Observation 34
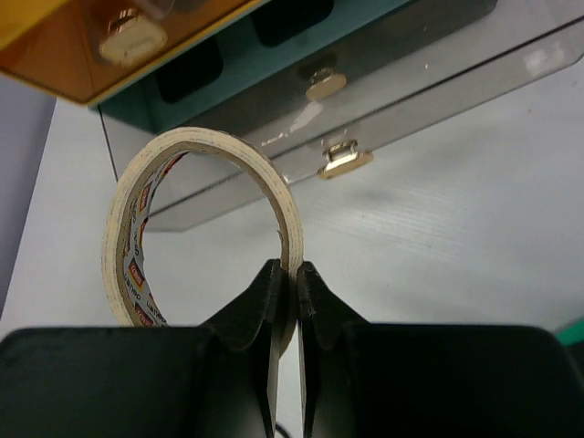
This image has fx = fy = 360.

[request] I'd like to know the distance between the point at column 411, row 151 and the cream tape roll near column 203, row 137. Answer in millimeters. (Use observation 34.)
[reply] 261 millimeters.
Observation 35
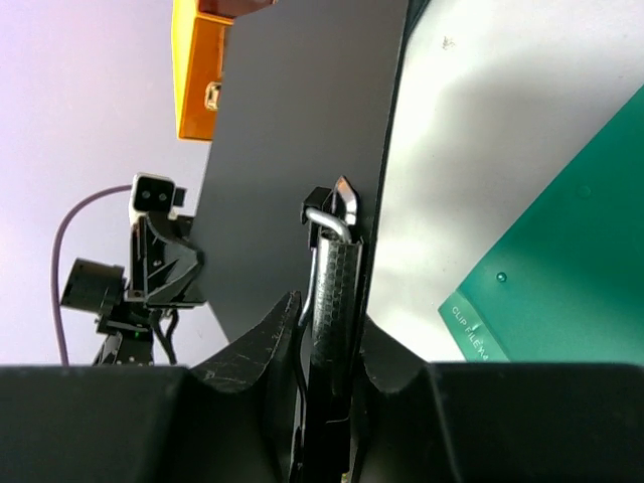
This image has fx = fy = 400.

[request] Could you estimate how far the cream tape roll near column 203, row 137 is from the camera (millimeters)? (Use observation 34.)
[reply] 136 millimeters.
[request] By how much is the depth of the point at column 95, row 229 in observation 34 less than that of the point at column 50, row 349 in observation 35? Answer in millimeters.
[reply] 249 millimeters.
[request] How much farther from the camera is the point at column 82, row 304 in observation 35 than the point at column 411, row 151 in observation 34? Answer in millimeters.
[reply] 82 millimeters.
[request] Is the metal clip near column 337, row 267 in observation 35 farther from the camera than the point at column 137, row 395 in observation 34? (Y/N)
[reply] Y.
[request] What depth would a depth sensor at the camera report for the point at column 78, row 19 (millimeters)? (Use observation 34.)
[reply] 194 millimeters.
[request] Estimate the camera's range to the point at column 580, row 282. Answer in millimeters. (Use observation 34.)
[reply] 292 millimeters.
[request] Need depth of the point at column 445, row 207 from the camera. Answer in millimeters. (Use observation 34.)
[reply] 332 millimeters.
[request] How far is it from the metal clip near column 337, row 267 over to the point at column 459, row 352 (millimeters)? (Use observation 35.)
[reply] 325 millimeters.
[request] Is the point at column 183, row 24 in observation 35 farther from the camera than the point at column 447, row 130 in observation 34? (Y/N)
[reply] Y.
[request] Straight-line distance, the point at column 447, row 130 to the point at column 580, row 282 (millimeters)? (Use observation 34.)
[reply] 168 millimeters.
